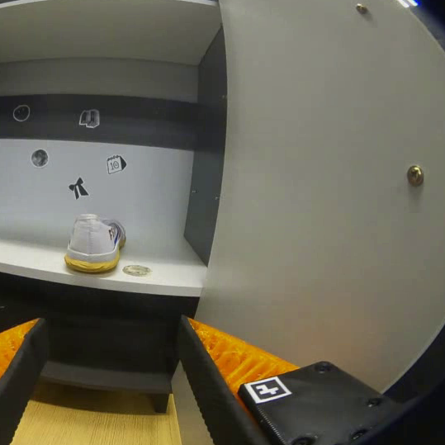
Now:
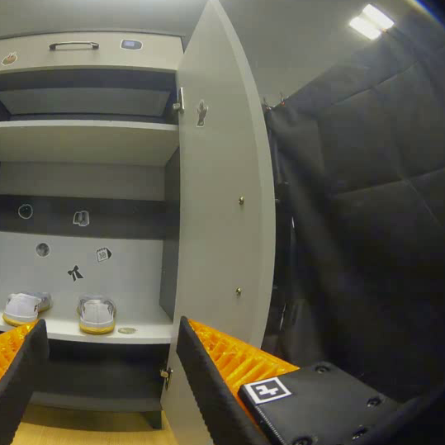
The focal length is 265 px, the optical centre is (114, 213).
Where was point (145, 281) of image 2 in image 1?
[168, 205]
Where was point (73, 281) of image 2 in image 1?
[75, 198]
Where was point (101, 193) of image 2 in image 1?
[117, 91]
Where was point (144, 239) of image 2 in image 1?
[169, 147]
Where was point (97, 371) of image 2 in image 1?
[96, 321]
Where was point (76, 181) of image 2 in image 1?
[85, 77]
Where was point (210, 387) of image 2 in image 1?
on the gripper
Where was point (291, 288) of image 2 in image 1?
hidden
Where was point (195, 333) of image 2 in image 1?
on the gripper
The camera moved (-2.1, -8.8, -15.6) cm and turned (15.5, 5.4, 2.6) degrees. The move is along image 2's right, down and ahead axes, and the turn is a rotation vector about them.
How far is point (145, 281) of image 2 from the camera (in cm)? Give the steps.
Same point in image 1: (168, 205)
Lens distortion: too large to triangulate
Depth ~ 70.0 cm
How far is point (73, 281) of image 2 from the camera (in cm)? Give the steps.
Same point in image 1: (75, 198)
Lens distortion: too large to triangulate
Depth ~ 69.5 cm
